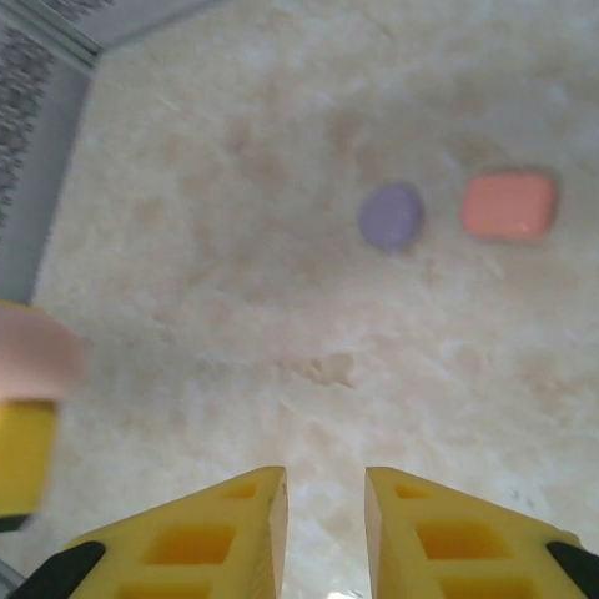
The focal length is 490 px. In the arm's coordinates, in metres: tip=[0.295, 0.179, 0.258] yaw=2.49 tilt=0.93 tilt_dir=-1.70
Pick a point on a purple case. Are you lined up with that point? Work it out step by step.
Purple case: pixel (391, 215)
Where the gripper would land if lowered vertically: (555, 472)
Error right in the image ≈ -0.085 m
Error up in the image ≈ 0.186 m
Image right, in the arm's axes = (cos(yaw), sin(yaw)) = (cos(2.49), sin(2.49)) = (-0.795, 0.606)
Image up, in the arm's axes = (-sin(yaw), cos(yaw)) = (-0.606, -0.795)
Move = error right × image right + error up × image up = -0.085 × (-0.795, 0.606) + 0.186 × (-0.606, -0.795) = (-0.045, -0.199) m
New position = tip + move = (0.295, 0.179) + (-0.045, -0.199) = (0.250, -0.020) m
Length of the move = √((-0.045)² + (-0.199)²) = 0.204 m
Lined up (within 0.02 m)? 0.204 ≥ 0.02, so no
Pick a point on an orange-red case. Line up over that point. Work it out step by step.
Orange-red case: pixel (507, 206)
Where the gripper would land if lowered vertically: (555, 472)
Error right in the image ≈ -0.002 m
Error up in the image ≈ 0.167 m
Image right, in the arm's axes = (cos(yaw), sin(yaw)) = (cos(2.49), sin(2.49)) = (-0.795, 0.606)
Image up, in the arm's axes = (-sin(yaw), cos(yaw)) = (-0.606, -0.795)
Move = error right × image right + error up × image up = -0.002 × (-0.795, 0.606) + 0.167 × (-0.606, -0.795) = (-0.100, -0.134) m
New position = tip + move = (0.295, 0.179) + (-0.100, -0.134) = (0.195, 0.045) m
Length of the move = √((-0.100)² + (-0.134)²) = 0.167 m
Lined up before moving (within 0.02 m)? 0.167 ≥ 0.02, so no
